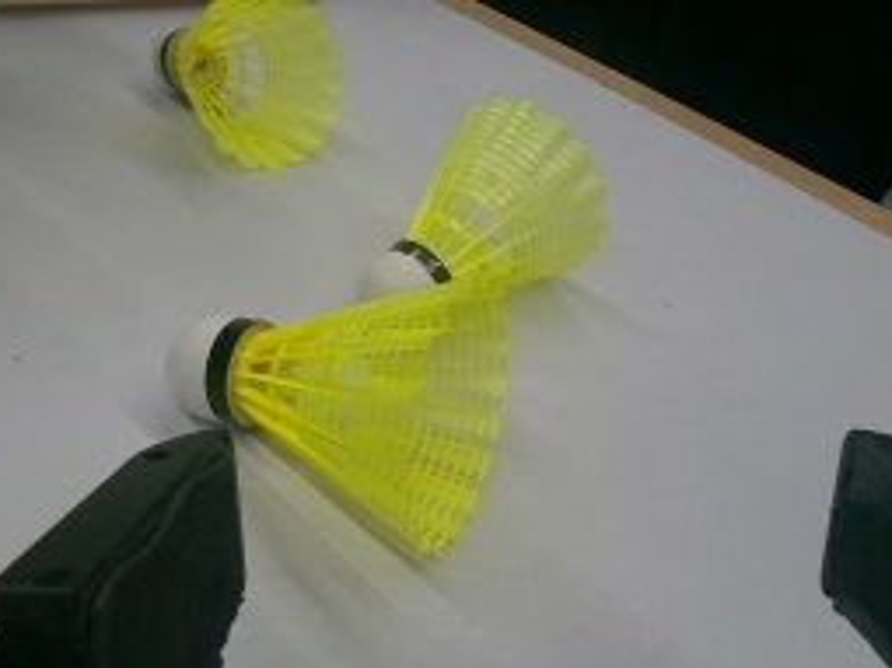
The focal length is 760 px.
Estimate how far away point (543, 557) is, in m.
0.187
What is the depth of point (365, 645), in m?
0.160
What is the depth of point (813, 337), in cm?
29.5
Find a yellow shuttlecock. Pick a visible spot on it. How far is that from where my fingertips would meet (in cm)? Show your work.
Where the fingertips would meet: pixel (527, 463), depth ≈ 11.2 cm
Yellow shuttlecock: pixel (250, 64), depth ≈ 28.6 cm
Forward = object depth - fingertip depth = 28.6 - 11.2 = 17.4 cm
Right of the fingertips ≈ -9.1 cm
Down from the fingertips ≈ -14.1 cm
Straight-line distance = sqrt(forward^2 + right^2 + down^2) = sqrt(17.4^2 + (-9.1)^2 + (-14.1)^2) = 24.2 cm
